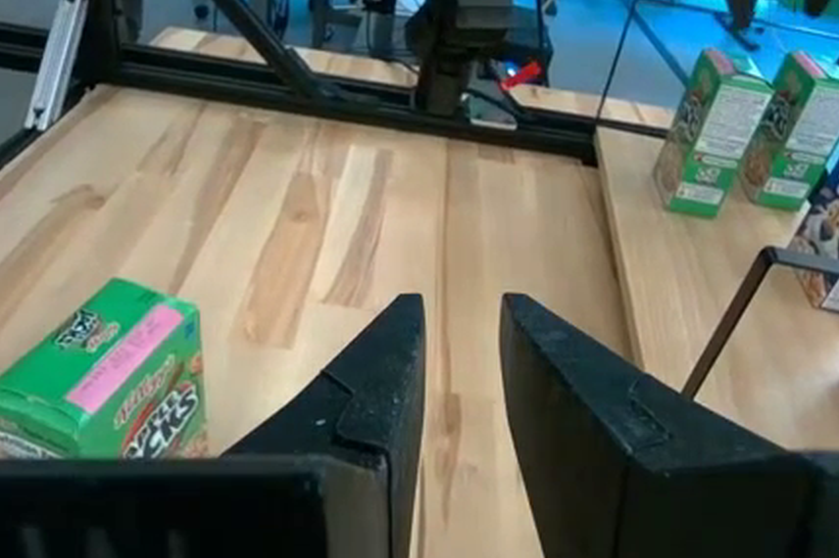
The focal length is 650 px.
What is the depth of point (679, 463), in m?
0.057
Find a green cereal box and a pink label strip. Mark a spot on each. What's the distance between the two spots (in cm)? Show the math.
Green cereal box: at (98, 398), depth: about 22.4 cm
Pink label strip: at (126, 357), depth: about 24.0 cm
Gap in the image plane: about 1.1 cm
Depth gap = 24.0 - 22.4 = 1.6 cm
Straight-line distance = sqrt(gap in the image plane^2 + depth gap^2) = sqrt(1.1^2 + 1.6^2) = 1.9 cm
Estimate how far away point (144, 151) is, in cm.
58.2
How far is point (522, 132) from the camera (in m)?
0.692
